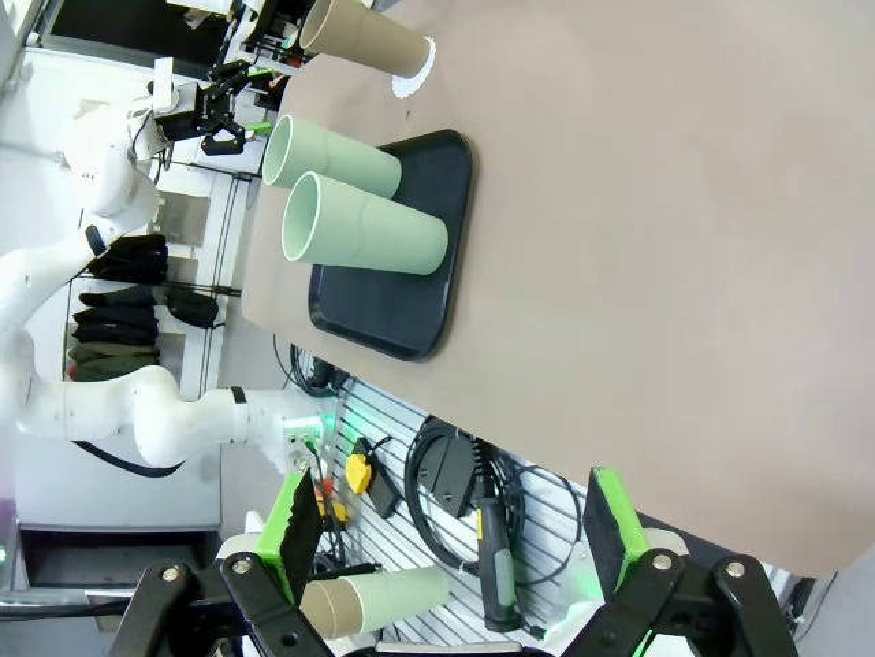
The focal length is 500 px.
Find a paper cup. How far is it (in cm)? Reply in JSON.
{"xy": [335, 225], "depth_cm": 43.1}
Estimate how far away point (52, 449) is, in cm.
347.0
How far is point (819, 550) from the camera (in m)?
0.23
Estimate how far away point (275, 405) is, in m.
0.96
